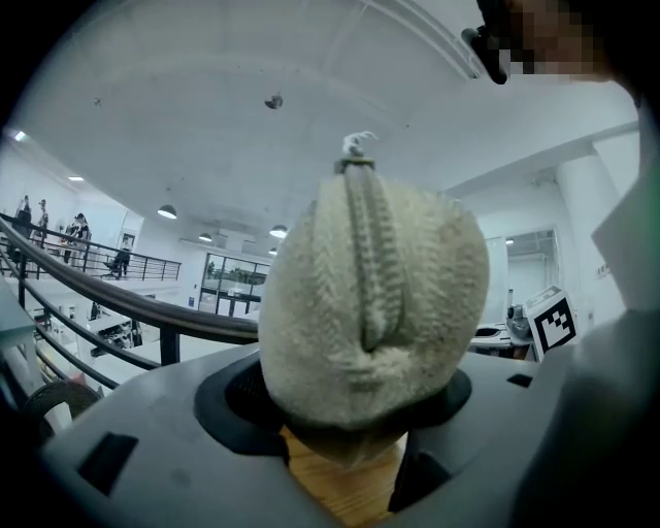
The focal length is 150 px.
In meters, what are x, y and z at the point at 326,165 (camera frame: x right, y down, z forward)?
(-0.167, -2.064, 3.039)

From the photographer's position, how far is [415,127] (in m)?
1.651

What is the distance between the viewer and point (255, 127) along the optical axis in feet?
6.830

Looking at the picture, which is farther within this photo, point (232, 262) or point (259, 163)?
point (232, 262)

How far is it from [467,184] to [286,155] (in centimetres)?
315.1

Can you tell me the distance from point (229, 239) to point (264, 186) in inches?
123.91

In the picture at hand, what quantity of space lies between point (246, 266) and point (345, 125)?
5965 mm

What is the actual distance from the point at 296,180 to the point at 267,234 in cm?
303.6

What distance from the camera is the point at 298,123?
208.0 centimetres

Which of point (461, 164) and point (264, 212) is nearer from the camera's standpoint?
point (461, 164)

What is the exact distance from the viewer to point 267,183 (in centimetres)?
357.2

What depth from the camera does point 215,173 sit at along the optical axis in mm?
3042

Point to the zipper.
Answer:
(374, 246)

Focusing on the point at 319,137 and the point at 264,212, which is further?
the point at 264,212

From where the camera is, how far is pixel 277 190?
12.635ft

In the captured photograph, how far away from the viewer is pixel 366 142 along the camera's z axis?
237.4 centimetres

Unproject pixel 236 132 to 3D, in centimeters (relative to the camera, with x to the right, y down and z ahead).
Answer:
(-180.8, -240.3, 212.3)

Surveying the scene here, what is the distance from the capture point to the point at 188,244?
499.0cm
